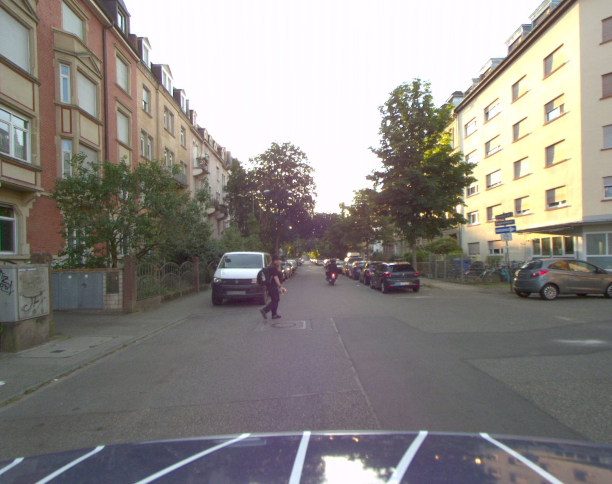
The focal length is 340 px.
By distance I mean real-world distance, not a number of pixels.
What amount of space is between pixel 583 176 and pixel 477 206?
11906mm

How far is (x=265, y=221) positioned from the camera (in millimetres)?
38039

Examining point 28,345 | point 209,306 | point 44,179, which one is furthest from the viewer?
point 44,179

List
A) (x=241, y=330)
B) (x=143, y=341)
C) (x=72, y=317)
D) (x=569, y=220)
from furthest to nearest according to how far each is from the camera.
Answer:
(x=569, y=220) → (x=72, y=317) → (x=241, y=330) → (x=143, y=341)

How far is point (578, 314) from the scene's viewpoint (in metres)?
9.42

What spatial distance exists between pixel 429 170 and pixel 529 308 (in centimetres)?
822

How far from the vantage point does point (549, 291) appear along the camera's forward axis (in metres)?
11.9

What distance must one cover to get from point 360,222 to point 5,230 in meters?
23.9

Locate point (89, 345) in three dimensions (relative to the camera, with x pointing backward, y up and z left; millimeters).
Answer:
(-6883, -2106, 4379)

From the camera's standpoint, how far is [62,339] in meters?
7.46

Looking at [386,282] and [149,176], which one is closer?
[149,176]

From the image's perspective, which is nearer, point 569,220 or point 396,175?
point 396,175

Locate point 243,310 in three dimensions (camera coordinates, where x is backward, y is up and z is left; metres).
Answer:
(-11.59, -2.36, 2.12)

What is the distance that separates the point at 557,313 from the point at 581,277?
129 inches

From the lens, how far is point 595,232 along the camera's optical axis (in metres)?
19.0

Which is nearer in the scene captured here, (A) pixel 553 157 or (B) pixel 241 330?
(B) pixel 241 330

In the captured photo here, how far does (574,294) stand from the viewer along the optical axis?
1187 centimetres

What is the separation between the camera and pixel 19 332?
5908mm

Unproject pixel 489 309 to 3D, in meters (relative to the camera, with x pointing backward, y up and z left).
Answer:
(-10.79, -2.16, -5.82)

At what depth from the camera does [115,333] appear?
8.11 metres

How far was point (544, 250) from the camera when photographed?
24.7m

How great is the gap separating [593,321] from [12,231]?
64.3ft

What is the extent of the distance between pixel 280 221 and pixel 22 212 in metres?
25.2
